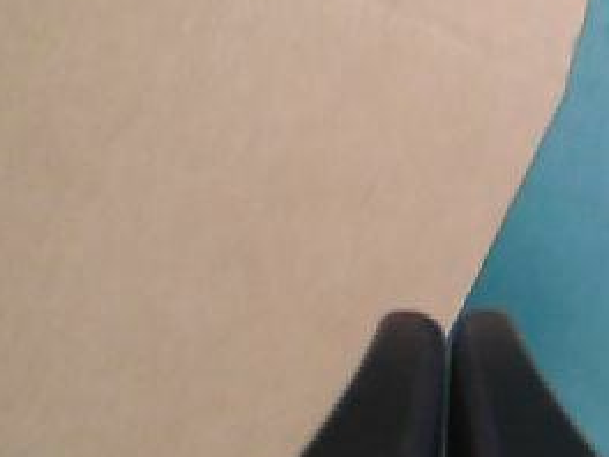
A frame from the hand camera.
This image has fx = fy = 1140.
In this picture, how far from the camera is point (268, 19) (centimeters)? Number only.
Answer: 30.6
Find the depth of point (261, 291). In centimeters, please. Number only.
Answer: 30.9
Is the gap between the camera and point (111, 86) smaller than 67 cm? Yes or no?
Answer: yes
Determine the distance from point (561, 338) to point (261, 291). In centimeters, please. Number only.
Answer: 8.0
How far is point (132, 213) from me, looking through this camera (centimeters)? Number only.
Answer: 31.3
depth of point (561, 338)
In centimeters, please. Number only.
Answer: 30.0
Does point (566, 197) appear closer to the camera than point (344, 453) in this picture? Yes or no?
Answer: no
